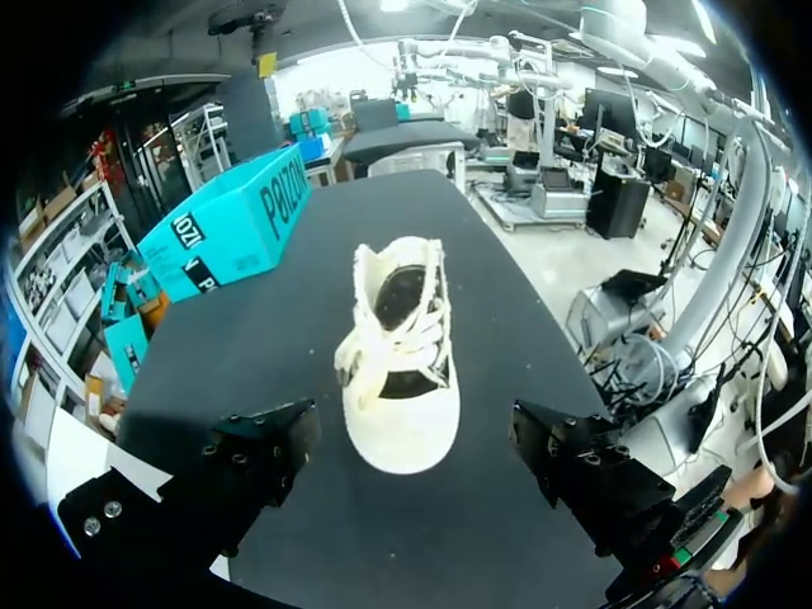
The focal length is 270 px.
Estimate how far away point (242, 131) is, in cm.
116.9
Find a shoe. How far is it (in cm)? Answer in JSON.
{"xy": [396, 371], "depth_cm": 18.7}
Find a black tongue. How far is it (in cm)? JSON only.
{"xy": [399, 297], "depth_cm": 23.2}
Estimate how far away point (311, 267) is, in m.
0.40
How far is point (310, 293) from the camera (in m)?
0.35
